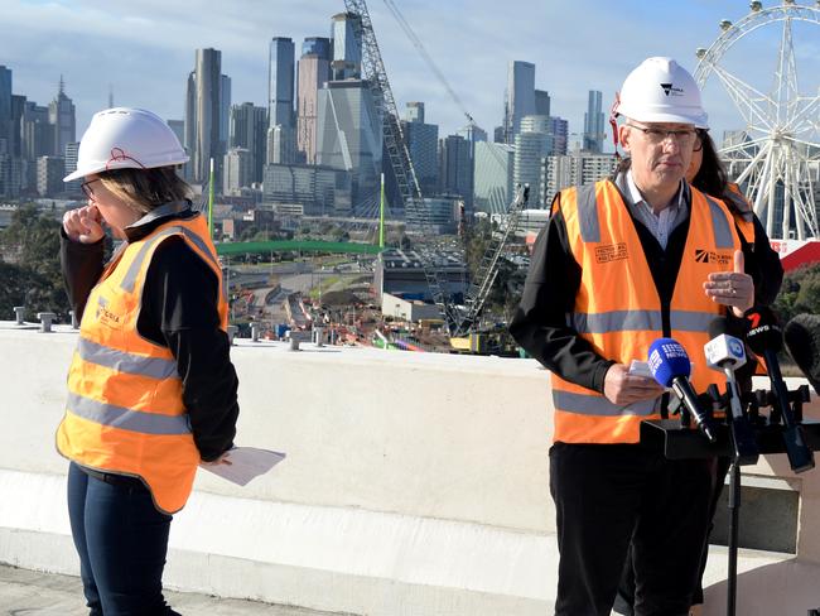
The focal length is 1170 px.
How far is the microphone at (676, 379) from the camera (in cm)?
231.8
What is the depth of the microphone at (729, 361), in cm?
229.9
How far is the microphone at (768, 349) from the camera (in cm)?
238.3
